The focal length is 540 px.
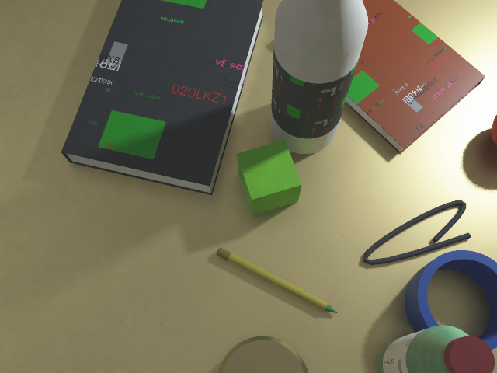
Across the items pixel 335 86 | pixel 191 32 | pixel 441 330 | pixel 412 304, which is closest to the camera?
pixel 441 330

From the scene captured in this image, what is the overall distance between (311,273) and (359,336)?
7.8 centimetres

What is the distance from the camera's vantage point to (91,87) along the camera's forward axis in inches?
23.75

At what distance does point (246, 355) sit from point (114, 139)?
0.264 m

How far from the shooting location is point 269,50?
2.135 feet

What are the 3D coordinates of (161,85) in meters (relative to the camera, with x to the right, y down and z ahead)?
(-0.097, -0.112, 0.602)

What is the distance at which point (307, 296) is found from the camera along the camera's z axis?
1.769 feet

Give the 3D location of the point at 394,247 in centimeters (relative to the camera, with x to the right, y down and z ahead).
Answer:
(15.2, 6.4, 56.4)

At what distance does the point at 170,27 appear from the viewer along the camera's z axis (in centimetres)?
62.9

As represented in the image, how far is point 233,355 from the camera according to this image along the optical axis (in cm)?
49.6

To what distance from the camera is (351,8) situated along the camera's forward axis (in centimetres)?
40.5

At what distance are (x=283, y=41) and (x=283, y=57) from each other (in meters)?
0.020

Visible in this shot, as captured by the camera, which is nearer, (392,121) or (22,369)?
(22,369)

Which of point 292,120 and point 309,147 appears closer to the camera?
point 292,120

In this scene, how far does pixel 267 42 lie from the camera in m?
0.655

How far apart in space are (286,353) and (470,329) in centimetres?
18.9

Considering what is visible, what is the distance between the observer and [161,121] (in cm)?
58.7
